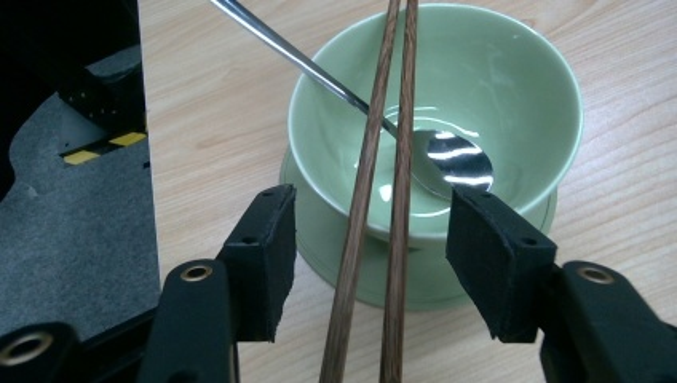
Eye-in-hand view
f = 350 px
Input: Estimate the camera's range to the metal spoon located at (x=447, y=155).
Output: About 175 millimetres from the camera.
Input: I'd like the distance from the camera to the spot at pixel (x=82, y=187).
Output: Its depth is about 1087 millimetres.
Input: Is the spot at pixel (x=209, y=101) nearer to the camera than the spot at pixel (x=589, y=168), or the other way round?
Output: The spot at pixel (x=589, y=168) is closer to the camera.
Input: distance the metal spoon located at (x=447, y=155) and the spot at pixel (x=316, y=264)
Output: It's about 91 millimetres.
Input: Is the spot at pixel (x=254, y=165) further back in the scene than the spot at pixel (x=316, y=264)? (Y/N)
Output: Y
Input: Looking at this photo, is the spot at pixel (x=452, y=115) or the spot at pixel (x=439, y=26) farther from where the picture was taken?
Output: the spot at pixel (x=452, y=115)
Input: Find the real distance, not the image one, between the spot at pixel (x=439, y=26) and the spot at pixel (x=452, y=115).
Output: It's about 50 millimetres.
